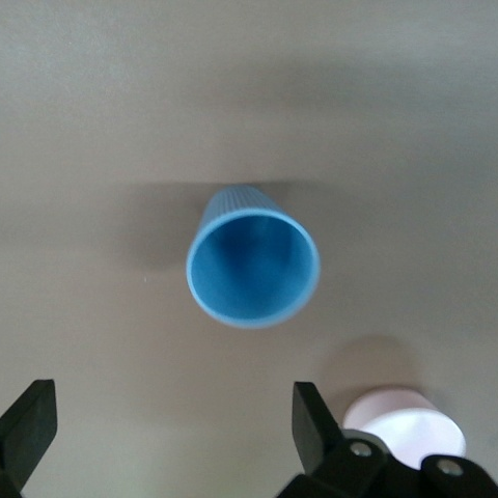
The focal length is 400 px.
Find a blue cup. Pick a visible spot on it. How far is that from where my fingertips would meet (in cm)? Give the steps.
Where the fingertips would meet: at (174, 405), depth ~ 16.4 cm
Blue cup: at (252, 258), depth ~ 35.4 cm
Ahead = object depth - fingertip depth = 35.4 - 16.4 = 19.0 cm
Right of the fingertips ~ 5.7 cm
Down from the fingertips ~ -5.8 cm
Distance = sqrt(ahead**2 + right**2 + down**2) = sqrt(19.0**2 + 5.7**2 + (-5.8)**2) = 20.7 cm
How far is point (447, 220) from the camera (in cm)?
35.4
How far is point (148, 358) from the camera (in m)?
0.41
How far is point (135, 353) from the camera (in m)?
0.41
